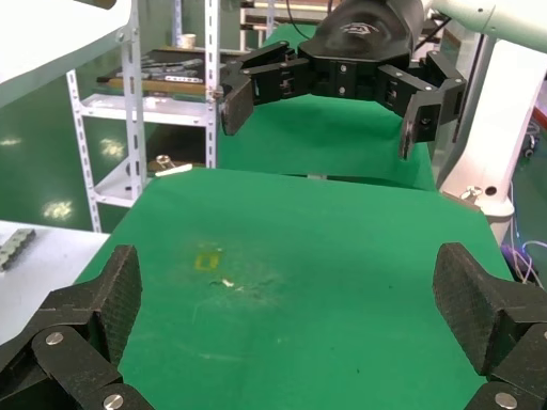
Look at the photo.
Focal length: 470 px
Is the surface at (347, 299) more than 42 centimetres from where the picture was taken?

yes

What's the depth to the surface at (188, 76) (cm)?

160.1

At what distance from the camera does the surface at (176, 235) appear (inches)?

27.2

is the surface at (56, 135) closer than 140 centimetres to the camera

no

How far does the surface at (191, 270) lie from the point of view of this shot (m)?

0.623

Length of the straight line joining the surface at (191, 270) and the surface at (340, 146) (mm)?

892

